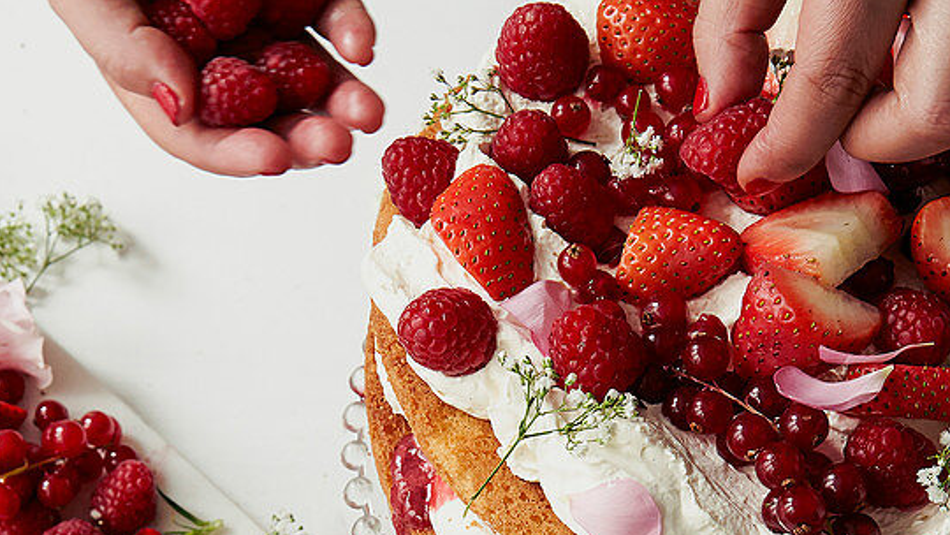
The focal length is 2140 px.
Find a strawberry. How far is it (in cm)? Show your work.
Position in the image: (824, 234)
Endpoints: (741, 249), (901, 224)
Apparent span = √((901 − 741)² + (249 − 224)²) = 162 px
Real span ≈ 3.8 cm
Depth = focal length × real span / apparent span = 2140 × 3.8 / 162 = 50.2 cm
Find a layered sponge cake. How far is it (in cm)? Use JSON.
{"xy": [783, 391], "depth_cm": 49.0}
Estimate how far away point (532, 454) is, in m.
0.499
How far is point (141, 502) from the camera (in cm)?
60.4
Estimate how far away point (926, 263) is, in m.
0.506
